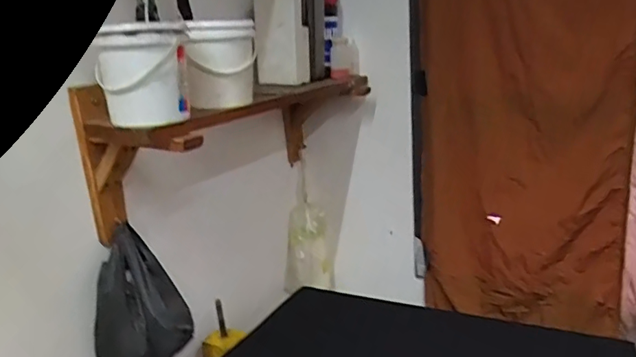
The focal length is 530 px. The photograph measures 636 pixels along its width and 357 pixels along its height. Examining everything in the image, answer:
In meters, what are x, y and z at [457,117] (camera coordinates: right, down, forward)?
(0.281, -0.123, 1.076)

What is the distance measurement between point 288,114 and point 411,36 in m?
0.319

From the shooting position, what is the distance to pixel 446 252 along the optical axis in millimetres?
1209

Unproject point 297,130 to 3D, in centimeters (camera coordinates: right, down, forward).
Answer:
(-4.8, -11.2, 122.9)

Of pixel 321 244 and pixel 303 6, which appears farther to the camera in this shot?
pixel 321 244

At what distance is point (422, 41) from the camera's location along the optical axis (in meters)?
1.062

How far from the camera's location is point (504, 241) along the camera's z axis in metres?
1.173

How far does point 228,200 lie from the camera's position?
3.970ft

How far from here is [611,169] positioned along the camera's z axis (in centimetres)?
100.7

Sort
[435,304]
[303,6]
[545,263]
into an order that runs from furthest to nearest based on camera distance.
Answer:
[435,304] > [545,263] > [303,6]

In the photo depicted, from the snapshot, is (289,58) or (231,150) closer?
(289,58)

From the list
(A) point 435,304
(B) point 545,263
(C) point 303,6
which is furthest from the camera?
(A) point 435,304

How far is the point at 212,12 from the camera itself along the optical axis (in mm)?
1085

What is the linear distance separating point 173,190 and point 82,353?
345mm

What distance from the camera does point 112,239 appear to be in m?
0.850

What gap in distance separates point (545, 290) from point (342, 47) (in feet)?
2.238

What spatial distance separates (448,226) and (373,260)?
22.8cm

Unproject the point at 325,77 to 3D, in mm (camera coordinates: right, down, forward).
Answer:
(17, -215, 1137)

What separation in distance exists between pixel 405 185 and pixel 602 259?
1.386 feet

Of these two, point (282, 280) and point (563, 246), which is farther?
point (282, 280)

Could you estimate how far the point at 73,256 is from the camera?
37.06 inches

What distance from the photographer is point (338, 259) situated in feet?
4.460

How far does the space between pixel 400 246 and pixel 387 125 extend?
0.966 feet
